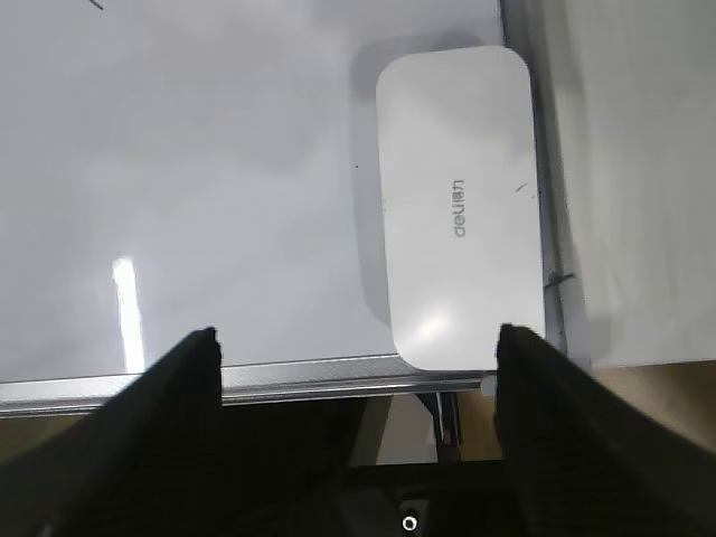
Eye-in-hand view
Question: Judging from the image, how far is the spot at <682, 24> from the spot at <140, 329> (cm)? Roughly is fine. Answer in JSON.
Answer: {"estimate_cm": 30}

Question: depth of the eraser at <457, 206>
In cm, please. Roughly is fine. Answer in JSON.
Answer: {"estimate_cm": 23}

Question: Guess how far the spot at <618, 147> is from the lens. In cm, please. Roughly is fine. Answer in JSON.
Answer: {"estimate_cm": 25}

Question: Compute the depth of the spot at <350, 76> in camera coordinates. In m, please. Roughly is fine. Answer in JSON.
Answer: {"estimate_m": 0.27}

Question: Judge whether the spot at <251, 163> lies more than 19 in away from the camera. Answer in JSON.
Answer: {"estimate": false}

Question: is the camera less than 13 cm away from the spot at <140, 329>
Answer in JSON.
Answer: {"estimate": false}

